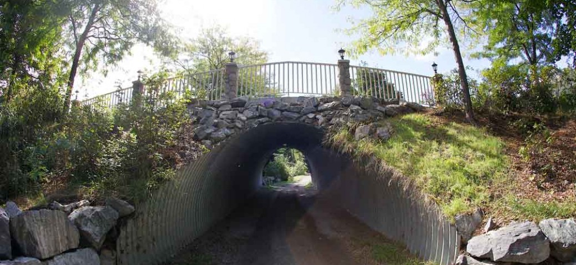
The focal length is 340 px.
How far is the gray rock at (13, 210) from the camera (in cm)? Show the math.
Edge pixels: (7, 201), (16, 215)
True span ≈ 25.1 cm
Span in pixels = √((16 − 7)² + (215 − 201)²) = 17 px
Distance = focal length × true span ÷ span in pixels = 340 × 25.1 ÷ 17 = 502.0 cm
